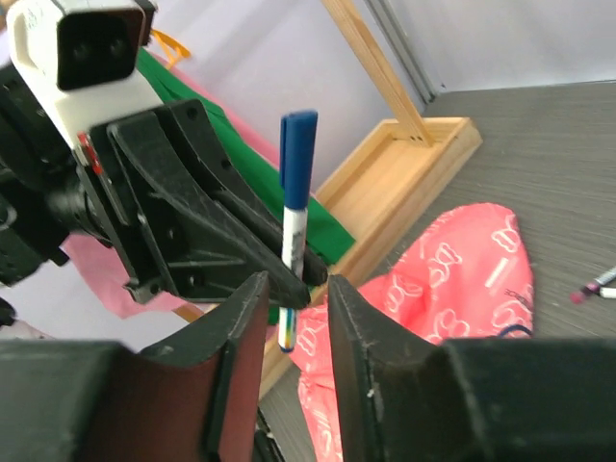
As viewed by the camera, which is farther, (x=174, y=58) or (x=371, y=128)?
(x=371, y=128)

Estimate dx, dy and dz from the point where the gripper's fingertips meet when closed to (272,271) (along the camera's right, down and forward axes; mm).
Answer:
(-12, -1, 29)

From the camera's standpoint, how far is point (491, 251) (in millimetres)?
446

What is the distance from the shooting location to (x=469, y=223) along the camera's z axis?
1.579 feet

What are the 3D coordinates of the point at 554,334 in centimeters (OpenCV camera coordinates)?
(25.3, 9.9, 37.5)

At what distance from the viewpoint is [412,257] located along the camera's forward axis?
0.50m

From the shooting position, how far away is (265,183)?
61.6 cm

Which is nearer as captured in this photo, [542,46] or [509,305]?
[509,305]

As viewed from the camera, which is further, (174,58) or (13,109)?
(174,58)

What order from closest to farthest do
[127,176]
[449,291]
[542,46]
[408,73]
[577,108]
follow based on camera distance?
[127,176], [449,291], [577,108], [542,46], [408,73]

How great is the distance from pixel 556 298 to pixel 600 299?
0.04 metres

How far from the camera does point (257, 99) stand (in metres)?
0.74

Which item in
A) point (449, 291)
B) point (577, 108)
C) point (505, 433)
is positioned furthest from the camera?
point (577, 108)

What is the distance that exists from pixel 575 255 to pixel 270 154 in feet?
1.64

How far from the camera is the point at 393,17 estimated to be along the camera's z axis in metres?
0.79

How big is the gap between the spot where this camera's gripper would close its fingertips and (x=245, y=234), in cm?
4.5

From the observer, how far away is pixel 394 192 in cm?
69.4

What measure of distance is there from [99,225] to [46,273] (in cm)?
63.5

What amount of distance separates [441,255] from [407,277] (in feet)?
0.16

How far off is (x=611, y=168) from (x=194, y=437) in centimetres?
56.9

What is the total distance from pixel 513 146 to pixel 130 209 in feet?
1.94

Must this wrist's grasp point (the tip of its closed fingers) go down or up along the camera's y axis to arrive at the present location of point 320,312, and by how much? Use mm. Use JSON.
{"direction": "down", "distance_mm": 84}

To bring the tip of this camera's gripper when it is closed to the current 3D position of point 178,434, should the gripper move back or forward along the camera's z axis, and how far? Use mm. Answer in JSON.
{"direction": "back", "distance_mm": 94}

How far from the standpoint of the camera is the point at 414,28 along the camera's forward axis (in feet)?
2.56

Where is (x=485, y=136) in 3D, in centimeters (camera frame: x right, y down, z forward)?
(31.6, -17.2, 65.0)

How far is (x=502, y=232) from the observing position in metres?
0.45

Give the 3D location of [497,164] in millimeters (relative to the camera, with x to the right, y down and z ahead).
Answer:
(303, -111, 585)
